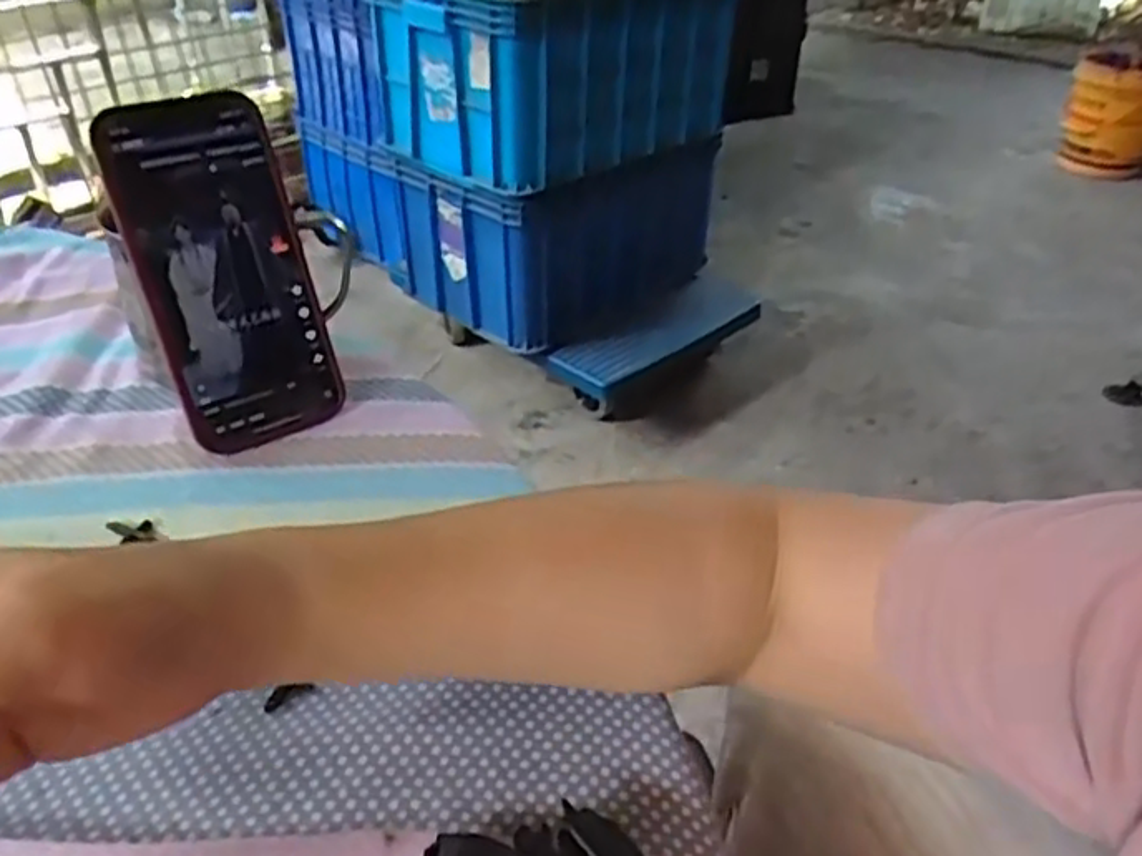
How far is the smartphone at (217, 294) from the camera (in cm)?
43.2
